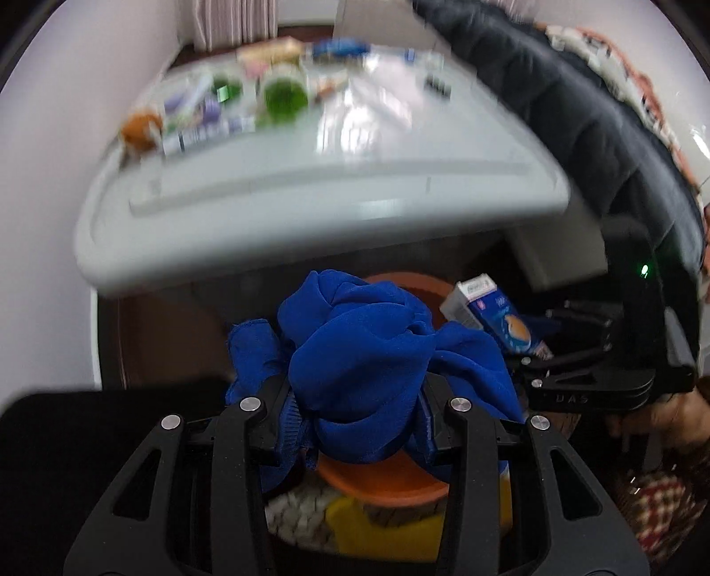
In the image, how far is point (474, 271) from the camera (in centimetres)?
60.7

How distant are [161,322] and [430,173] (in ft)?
1.948

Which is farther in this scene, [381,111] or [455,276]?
[455,276]

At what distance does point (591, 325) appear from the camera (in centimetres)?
15.9

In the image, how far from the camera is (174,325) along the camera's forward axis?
1.619 feet

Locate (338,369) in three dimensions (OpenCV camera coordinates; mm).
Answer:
(-6, 25, 82)

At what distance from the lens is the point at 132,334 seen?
45.4 cm

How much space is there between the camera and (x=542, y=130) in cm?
36.5

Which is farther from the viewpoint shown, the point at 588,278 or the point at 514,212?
the point at 588,278

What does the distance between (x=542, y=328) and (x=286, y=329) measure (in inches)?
8.28

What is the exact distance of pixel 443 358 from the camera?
0.105m

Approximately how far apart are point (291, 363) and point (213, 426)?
0.035 metres

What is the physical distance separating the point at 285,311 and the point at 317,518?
1.594ft

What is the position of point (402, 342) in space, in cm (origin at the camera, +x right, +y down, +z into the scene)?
(1.4, 1.7, 8.6)

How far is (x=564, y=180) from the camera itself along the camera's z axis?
0.302m

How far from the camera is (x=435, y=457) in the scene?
2.47 inches

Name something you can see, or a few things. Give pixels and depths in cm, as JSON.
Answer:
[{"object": "orange bin", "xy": [386, 481], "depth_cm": 22.4}, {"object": "bunched blue cloth", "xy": [368, 355], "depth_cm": 8.1}, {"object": "blue-and-white medicine box", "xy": [497, 317], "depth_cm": 19.9}]

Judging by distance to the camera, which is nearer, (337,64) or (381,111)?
(381,111)
